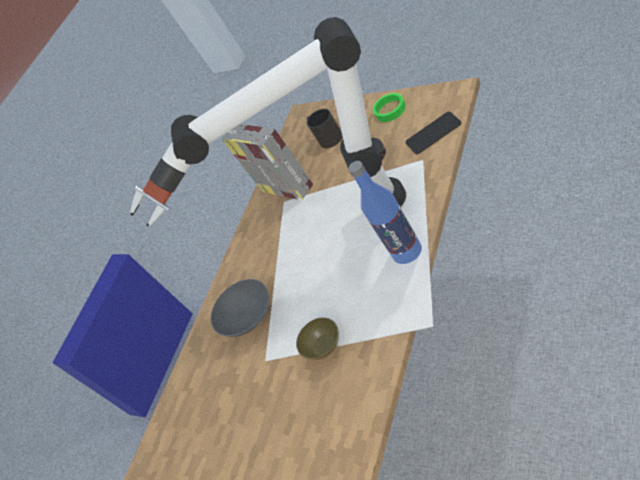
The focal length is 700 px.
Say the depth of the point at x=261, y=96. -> about 1.50m
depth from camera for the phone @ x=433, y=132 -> about 1.84m
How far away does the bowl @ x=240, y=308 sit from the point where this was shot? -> about 1.77m
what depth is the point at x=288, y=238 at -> about 1.85m
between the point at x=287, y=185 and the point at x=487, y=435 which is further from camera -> the point at x=487, y=435
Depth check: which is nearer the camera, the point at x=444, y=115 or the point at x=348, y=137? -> the point at x=348, y=137
